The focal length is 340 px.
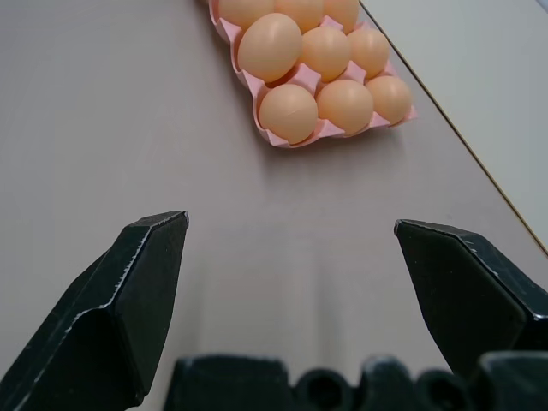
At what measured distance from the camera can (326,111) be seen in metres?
0.235

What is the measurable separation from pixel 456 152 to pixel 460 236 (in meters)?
0.268

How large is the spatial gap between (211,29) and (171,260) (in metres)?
0.249

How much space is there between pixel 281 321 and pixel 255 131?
5.25 inches

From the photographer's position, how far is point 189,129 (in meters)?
0.227

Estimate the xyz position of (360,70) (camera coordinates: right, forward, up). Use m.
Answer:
(0.070, 0.260, 0.104)

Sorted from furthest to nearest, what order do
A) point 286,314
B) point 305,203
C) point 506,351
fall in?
point 305,203
point 286,314
point 506,351

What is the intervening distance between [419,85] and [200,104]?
225mm

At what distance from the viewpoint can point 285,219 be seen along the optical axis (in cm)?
21.7

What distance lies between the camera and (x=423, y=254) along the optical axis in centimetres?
8.9

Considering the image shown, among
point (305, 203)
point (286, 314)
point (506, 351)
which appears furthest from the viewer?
point (305, 203)

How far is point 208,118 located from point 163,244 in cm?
17.2

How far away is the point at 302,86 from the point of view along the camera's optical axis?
237mm

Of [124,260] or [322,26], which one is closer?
[124,260]

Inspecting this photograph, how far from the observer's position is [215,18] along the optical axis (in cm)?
24.5

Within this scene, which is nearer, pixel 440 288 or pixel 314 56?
pixel 440 288

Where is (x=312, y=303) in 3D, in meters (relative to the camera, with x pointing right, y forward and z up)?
(0.025, 0.195, -0.057)

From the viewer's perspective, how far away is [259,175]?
8.98 inches

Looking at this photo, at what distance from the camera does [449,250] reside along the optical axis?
0.251 feet

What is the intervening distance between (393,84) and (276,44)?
97 mm

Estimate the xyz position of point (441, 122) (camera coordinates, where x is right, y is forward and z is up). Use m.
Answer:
(0.163, 0.318, 0.079)

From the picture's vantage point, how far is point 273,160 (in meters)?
0.238

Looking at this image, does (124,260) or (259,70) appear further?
(259,70)
